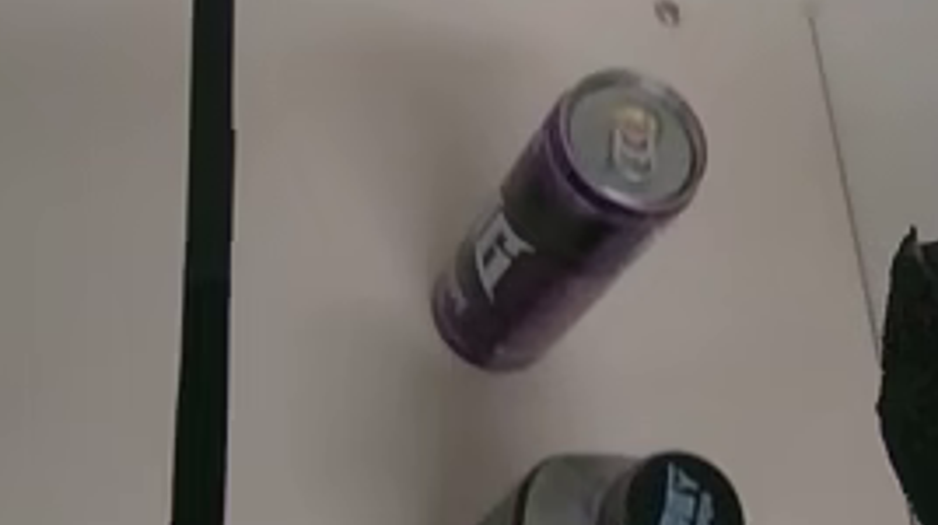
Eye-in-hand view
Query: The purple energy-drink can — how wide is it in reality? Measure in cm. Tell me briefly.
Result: Measured across, the purple energy-drink can comes to 5.1 centimetres.
